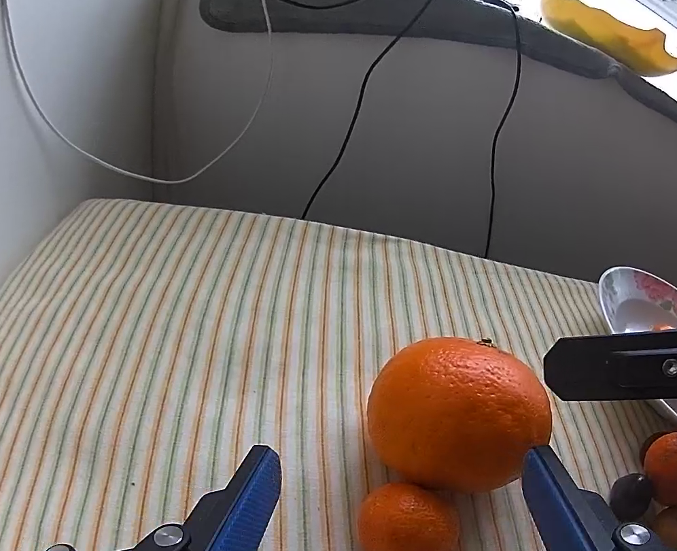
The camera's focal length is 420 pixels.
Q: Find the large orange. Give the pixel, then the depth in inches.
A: <459, 414>, 4.8 inches
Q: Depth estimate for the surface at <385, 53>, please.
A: 13.7 inches.
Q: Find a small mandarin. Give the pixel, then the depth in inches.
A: <408, 526>, 4.5 inches
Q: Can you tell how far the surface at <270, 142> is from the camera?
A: 16.8 inches.
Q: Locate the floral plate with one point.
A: <621, 292>
